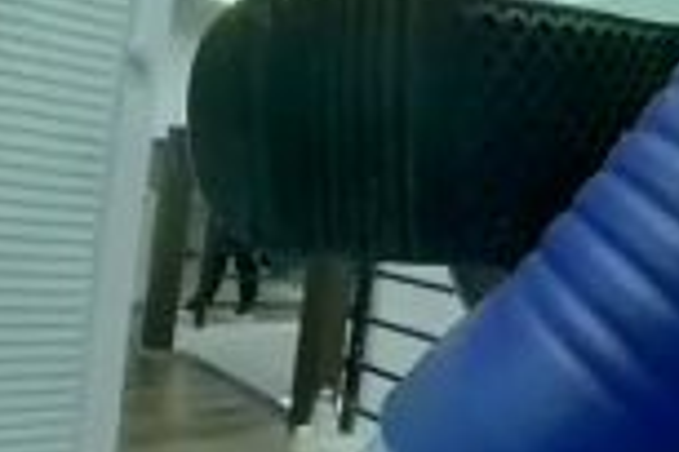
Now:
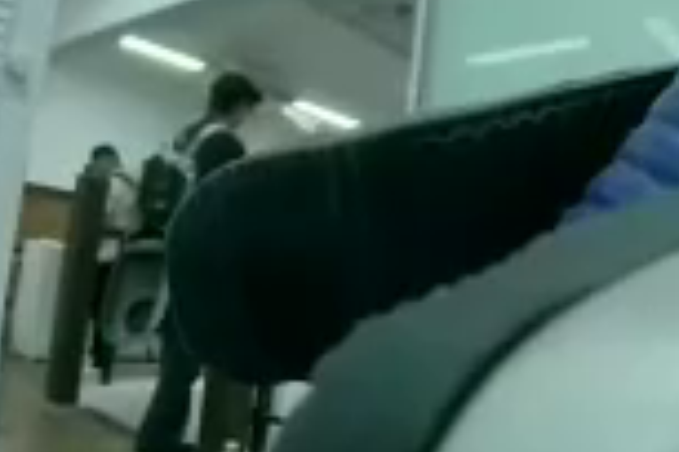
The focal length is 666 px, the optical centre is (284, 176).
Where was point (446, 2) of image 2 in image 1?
out of view
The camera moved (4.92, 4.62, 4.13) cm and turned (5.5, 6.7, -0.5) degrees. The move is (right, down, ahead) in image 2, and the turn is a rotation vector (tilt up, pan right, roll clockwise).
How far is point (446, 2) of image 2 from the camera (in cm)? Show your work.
Match in image 1: out of view, so can't triangulate
Estimated depth ≈ 167.1 cm
